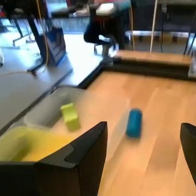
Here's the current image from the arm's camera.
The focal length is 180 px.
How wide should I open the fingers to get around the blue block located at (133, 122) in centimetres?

Best guess: 3.0 centimetres.

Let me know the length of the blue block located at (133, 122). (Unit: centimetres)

Roughly 6.6 centimetres.

